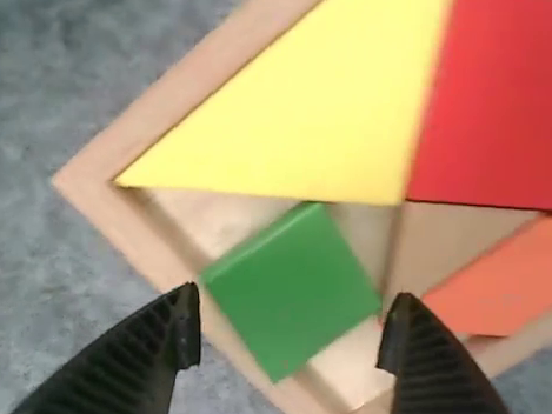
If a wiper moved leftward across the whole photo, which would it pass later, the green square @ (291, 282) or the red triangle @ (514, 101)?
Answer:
the green square
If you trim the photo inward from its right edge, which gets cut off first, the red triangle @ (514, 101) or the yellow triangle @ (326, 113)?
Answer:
the red triangle
